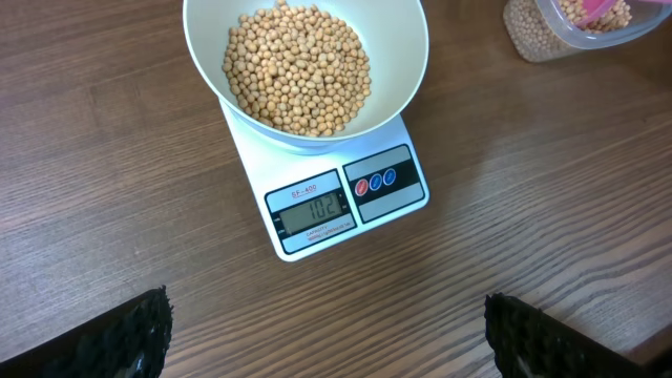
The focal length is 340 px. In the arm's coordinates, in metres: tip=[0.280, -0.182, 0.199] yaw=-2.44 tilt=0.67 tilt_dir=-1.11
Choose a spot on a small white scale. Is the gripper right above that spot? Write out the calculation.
Small white scale: pixel (332, 193)
Where the gripper would land: (290, 273)
Gap right in the picture ≈ 0.032 m
Gap up in the picture ≈ 0.069 m
Picture right, in the arm's axes = (cos(yaw), sin(yaw)) = (cos(-2.44), sin(-2.44)) = (-0.764, -0.645)
Picture up, in the arm's axes = (-sin(yaw), cos(yaw)) = (0.645, -0.764)
Move = gap right × picture right + gap up × picture up = 0.032 × (-0.764, -0.645) + 0.069 × (0.645, -0.764) = (0.020, -0.073) m
New position = tip + move = (0.280, -0.182) + (0.020, -0.073) = (0.300, -0.255) m
Distance to move = √(0.020² + (-0.073)²) = 0.076 m
Lined up (within 0.02 m)? 0.076 ≥ 0.02, so no
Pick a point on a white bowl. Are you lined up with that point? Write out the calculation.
White bowl: pixel (389, 22)
Where the gripper would land: (290, 273)
Gap right in the picture ≈ 0.069 m
Gap up in the picture ≈ 0.202 m
Picture right, in the arm's axes = (cos(yaw), sin(yaw)) = (cos(-2.44), sin(-2.44)) = (-0.764, -0.645)
Picture up, in the arm's axes = (-sin(yaw), cos(yaw)) = (0.645, -0.764)
Move = gap right × picture right + gap up × picture up = 0.069 × (-0.764, -0.645) + 0.202 × (0.645, -0.764) = (0.078, -0.199) m
New position = tip + move = (0.280, -0.182) + (0.078, -0.199) = (0.358, -0.381) m
Distance to move = √(0.078² + (-0.199)²) = 0.214 m
Lined up (within 0.02 m)? 0.214 ≥ 0.02, so no
